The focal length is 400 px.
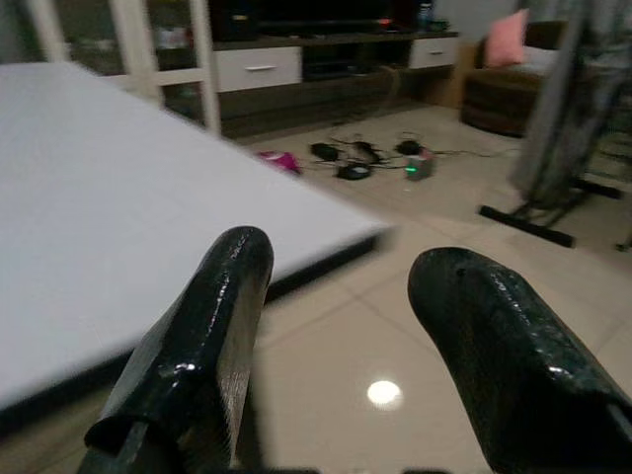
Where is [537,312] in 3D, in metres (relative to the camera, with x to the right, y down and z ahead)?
(0.036, 0.013, 0.065)

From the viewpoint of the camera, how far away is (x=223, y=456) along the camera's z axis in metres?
0.067

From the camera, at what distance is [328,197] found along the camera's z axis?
274 millimetres

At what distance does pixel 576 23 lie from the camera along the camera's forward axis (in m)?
1.183

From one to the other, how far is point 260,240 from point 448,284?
0.044 meters

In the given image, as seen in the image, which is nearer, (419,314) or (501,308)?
(501,308)

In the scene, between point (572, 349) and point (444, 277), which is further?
point (444, 277)

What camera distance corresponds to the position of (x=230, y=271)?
76 millimetres

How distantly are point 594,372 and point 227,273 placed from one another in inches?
2.38

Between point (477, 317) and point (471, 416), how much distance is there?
0.067 ft

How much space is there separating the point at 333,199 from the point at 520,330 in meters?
0.213

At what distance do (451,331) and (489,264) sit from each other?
1.6 cm

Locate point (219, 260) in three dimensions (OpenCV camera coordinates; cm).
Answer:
(-1.9, 0.5, 7.8)

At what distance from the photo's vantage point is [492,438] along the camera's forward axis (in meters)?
0.069

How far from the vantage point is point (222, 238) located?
0.094 meters

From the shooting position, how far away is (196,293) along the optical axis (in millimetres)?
67

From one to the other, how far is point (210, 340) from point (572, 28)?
4.973 ft

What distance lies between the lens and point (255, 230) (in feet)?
0.333

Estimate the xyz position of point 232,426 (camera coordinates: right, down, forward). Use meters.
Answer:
(-0.013, 0.031, 0.063)

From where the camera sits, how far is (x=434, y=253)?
3.62 inches
